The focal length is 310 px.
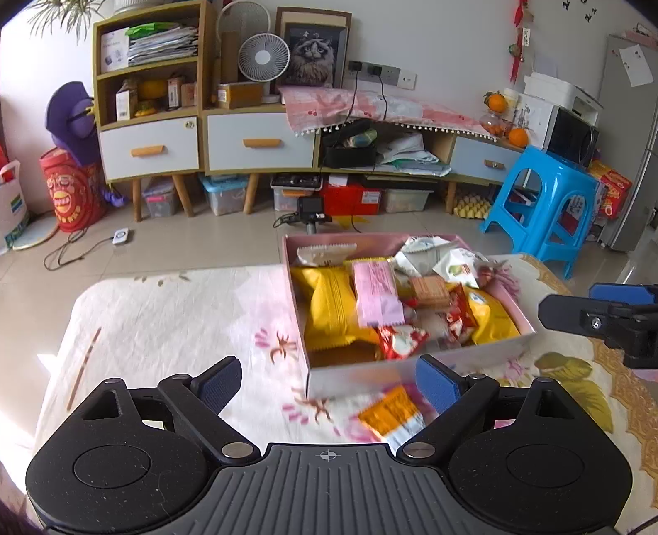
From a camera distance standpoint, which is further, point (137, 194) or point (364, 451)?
point (137, 194)

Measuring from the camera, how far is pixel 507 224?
43.48 inches

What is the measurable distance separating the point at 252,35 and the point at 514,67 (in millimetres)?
1256

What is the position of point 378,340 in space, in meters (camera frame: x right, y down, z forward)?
(0.047, 0.068, 0.283)

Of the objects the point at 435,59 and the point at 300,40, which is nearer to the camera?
the point at 300,40

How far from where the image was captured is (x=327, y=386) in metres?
0.242

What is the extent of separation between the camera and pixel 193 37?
0.691 m

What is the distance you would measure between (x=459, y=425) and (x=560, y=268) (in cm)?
143.3

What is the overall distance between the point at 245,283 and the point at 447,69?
1.376 metres

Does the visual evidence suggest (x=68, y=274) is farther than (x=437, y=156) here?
No

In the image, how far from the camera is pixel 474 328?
29.3cm

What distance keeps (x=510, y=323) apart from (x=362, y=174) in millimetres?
947

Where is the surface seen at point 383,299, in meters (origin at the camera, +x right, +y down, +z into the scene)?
(0.047, 0.027, 0.265)

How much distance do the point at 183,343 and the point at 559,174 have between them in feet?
3.947

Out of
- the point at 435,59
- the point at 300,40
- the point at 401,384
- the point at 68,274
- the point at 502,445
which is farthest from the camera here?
the point at 435,59

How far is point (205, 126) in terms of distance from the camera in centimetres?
87.8

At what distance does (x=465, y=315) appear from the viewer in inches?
11.74

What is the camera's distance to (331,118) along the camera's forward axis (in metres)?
0.958

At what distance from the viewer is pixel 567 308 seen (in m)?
0.120

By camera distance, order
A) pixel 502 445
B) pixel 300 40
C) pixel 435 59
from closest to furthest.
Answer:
pixel 502 445 < pixel 300 40 < pixel 435 59

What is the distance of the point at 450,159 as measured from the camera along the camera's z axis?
1.136 m

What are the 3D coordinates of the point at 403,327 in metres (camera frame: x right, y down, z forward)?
(0.068, 0.054, 0.274)

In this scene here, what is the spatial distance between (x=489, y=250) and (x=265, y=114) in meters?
0.988
